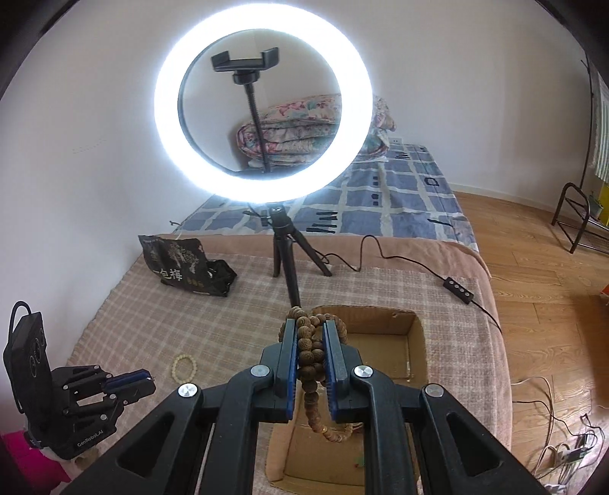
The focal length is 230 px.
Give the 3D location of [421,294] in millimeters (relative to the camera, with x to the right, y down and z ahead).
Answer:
(217, 55, 405)

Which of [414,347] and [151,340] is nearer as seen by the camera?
[414,347]

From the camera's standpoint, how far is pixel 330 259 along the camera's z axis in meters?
0.513

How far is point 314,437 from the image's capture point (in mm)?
251

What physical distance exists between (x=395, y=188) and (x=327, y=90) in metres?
0.893

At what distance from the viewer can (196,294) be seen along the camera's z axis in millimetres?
493

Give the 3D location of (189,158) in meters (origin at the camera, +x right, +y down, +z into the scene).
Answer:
(-0.153, -0.139, 0.256)

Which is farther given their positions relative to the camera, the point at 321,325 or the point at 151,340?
the point at 151,340

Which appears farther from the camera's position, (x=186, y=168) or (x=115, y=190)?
(x=115, y=190)

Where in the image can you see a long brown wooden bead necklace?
[306, 354]

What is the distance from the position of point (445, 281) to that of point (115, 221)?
35.28 inches

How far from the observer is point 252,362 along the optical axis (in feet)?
1.172

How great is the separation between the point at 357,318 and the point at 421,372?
130mm

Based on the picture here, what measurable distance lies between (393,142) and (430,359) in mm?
1350

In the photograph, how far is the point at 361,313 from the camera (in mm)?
339

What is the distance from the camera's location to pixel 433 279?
425 mm

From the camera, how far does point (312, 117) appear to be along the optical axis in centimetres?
87.4

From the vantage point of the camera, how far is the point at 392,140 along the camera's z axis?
50.43 inches
